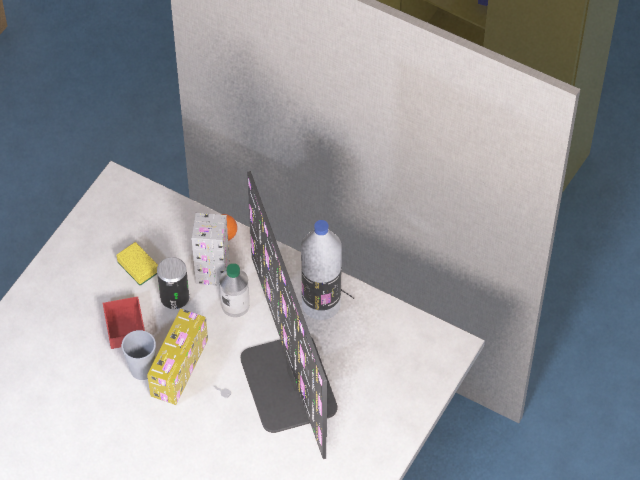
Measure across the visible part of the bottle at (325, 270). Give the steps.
Actual span ≈ 8.5 cm
Edges: (301, 270), (340, 270)
Span in the image = 340 − 301 = 39 px
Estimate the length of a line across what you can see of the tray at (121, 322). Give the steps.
Actual span ≈ 7.8 cm
Edges: (107, 325), (142, 319)
Span in the image = √((142 − 107)² + (325 − 319)²) = 36 px
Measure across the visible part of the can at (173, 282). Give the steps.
Actual span ≈ 6.2 cm
Edges: (159, 284), (187, 281)
Span in the image = √((187 − 159)² + (284 − 281)²) = 28 px
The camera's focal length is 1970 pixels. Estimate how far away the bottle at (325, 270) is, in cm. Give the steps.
Depth = focal length × actual span ÷ span in the image = 1970 × 8.5 ÷ 39 = 429.4 cm
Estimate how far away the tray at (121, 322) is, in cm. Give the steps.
Depth = focal length × actual span ÷ span in the image = 1970 × 7.8 ÷ 36 = 426.8 cm
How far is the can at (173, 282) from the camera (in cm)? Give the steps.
Depth = focal length × actual span ÷ span in the image = 1970 × 6.2 ÷ 28 = 436.2 cm
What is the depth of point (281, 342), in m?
4.255
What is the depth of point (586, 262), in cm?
556.7
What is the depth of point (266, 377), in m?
4.339
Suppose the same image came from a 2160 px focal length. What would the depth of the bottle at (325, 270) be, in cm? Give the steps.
Depth = focal length × actual span ÷ span in the image = 2160 × 8.5 ÷ 39 = 470.8 cm
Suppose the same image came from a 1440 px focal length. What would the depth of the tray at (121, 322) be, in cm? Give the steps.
Depth = focal length × actual span ÷ span in the image = 1440 × 7.8 ÷ 36 = 312.0 cm
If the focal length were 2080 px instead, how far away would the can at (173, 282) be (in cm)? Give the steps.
Depth = focal length × actual span ÷ span in the image = 2080 × 6.2 ÷ 28 = 460.6 cm
